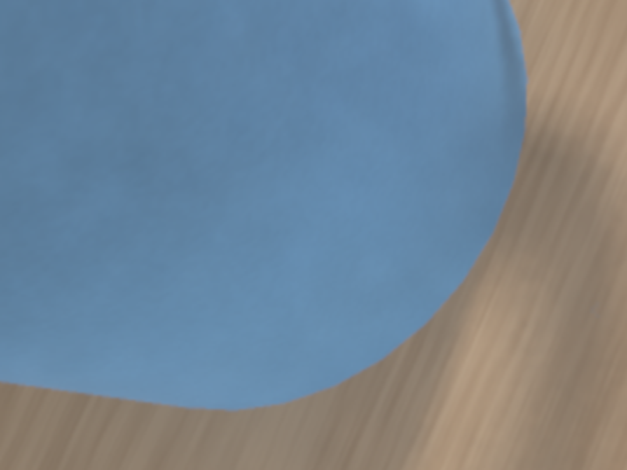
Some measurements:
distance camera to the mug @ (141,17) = 5.3 centimeters.
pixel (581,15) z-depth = 11.5 centimeters.
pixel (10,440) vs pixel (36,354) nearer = Pixel (36,354).
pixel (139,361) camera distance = 8.7 centimeters.
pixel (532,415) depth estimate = 10.7 centimeters.
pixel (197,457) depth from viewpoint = 12.3 centimeters.
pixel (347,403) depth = 11.6 centimeters.
